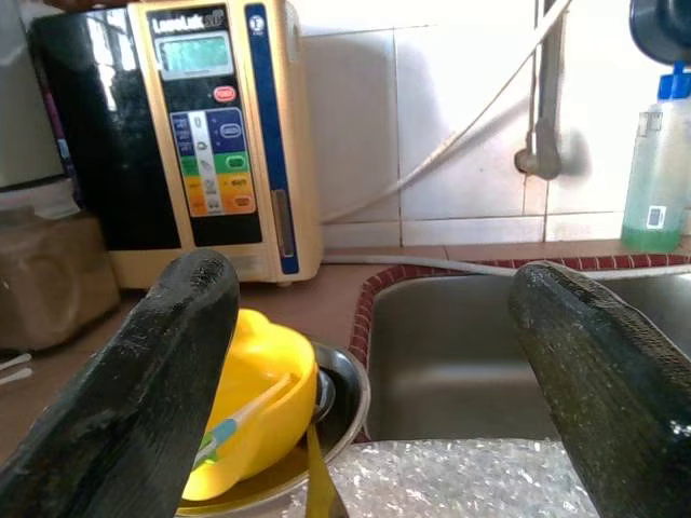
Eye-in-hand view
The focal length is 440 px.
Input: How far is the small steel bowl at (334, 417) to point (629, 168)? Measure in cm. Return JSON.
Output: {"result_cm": 51.2}
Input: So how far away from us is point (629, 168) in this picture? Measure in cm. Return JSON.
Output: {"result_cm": 54.8}
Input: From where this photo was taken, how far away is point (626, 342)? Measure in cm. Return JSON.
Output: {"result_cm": 6.7}
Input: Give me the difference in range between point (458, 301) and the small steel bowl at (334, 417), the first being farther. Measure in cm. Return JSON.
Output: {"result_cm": 26.4}
